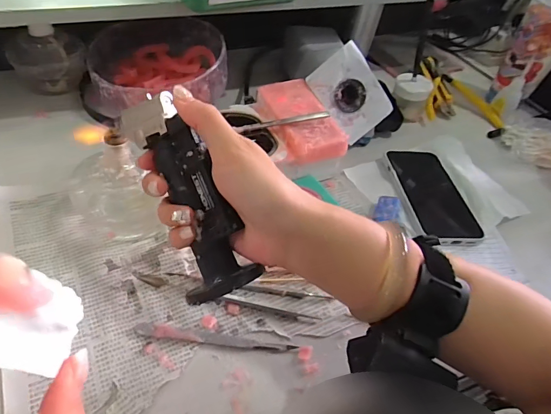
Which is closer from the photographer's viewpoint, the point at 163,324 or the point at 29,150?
the point at 163,324

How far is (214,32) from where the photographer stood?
1.901ft

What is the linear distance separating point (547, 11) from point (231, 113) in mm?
487

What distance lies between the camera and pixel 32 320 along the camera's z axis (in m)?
0.12

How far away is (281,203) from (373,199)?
261mm

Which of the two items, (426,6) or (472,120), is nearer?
(472,120)

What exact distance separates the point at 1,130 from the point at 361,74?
442mm

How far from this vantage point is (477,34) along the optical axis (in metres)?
0.87

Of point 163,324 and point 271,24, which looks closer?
point 163,324

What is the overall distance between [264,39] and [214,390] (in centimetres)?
53.6

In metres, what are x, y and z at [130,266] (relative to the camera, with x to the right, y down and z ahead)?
(-0.135, 0.055, 0.361)

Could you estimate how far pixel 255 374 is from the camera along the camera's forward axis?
317 mm

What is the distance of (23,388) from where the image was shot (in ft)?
0.91

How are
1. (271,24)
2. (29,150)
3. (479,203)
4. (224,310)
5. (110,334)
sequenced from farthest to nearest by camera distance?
1. (271,24)
2. (479,203)
3. (29,150)
4. (224,310)
5. (110,334)

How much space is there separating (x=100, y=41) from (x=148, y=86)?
0.337ft

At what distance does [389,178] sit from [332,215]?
10.80 inches

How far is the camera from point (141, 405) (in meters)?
0.28

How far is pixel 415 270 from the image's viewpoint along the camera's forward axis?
0.887ft

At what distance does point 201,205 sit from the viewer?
27.8cm

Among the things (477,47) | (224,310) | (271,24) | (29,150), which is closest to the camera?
(224,310)

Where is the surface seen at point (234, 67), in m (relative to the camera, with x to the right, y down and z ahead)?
(-0.068, -0.227, 0.655)

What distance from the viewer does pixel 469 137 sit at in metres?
0.61

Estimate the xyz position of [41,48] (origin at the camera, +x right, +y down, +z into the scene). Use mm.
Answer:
(-300, -203, 497)
